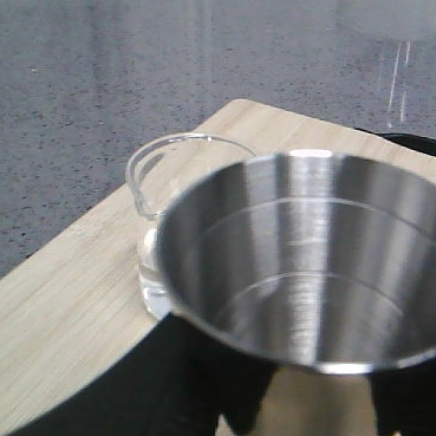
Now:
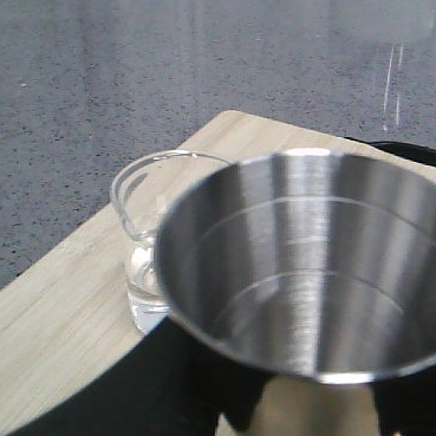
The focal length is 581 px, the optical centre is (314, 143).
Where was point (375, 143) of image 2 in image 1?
[384, 135]
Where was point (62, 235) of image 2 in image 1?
[71, 218]
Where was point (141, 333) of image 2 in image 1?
[151, 316]
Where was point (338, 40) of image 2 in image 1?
[347, 33]
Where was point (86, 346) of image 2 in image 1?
[97, 327]
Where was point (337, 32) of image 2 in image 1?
[346, 25]
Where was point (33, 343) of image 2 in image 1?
[44, 322]
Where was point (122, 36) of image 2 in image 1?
[131, 24]
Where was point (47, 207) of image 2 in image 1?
[57, 190]
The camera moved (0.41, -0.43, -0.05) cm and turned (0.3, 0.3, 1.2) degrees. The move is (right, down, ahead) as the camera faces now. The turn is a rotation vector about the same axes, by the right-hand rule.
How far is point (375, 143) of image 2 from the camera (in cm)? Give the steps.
In image 1: (384, 135)
Lens distortion: small
With the camera's turn undone = (384, 135) rotated by (-0.3, -0.3, -1.2) degrees = (381, 137)
Disparity in x = 381 − 375 = 6 px, too small to triangulate
Estimated depth ≈ 38.8 cm
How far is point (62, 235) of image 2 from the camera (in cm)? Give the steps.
In image 1: (71, 218)
Lens distortion: small
With the camera's turn undone = (71, 218) rotated by (-0.3, -0.3, -1.2) degrees = (69, 226)
Disparity in y = 226 − 235 = -9 px, too small to triangulate
Estimated depth ≈ 29.9 cm
